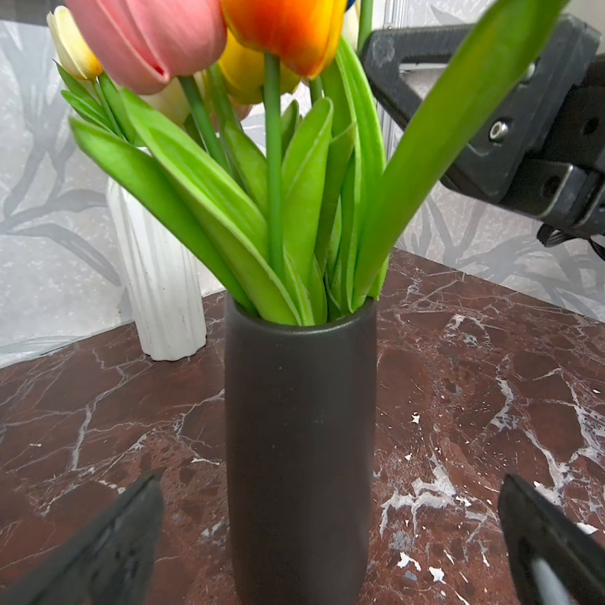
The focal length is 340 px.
Q1. How far are the gripper fingertips from the black vase at (301, 445), in metres?
A1. 0.055 metres

